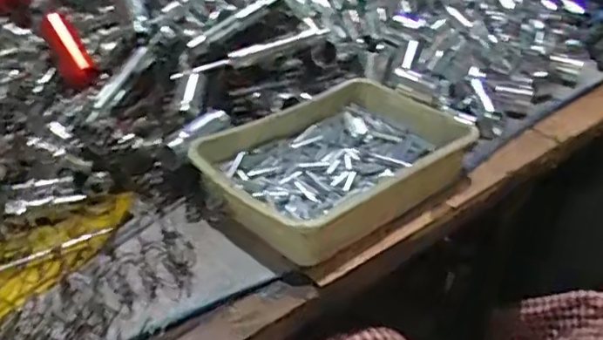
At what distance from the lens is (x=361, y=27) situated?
2.081ft

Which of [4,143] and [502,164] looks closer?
[4,143]

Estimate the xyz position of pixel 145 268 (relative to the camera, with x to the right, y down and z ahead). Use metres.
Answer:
(-0.100, 0.063, 0.394)

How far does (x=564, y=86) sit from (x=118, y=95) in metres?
0.453

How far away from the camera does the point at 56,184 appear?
448mm

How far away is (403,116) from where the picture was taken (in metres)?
0.548

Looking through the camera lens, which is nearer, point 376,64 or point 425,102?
point 425,102

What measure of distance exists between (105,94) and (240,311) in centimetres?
23.4

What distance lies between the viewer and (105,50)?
58.8 centimetres

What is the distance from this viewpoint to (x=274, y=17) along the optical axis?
0.610 meters

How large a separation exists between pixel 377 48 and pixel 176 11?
0.668 feet

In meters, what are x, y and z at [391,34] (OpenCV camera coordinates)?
(0.091, -0.136, 0.616)

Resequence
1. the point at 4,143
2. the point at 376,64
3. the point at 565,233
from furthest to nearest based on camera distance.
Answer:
1. the point at 565,233
2. the point at 376,64
3. the point at 4,143

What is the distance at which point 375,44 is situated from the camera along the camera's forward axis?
0.627 meters

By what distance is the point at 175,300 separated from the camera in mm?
383

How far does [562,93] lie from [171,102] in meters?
0.402

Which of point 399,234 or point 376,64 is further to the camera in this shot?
point 376,64

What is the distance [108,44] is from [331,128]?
0.231 m

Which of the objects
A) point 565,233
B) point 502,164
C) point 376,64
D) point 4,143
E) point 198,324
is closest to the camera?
point 198,324

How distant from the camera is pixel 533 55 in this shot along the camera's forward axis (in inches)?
25.40

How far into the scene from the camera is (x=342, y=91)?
554 millimetres

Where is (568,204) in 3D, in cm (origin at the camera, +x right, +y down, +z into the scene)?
(30.2, 3.9, 69.3)

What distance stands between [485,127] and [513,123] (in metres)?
0.041
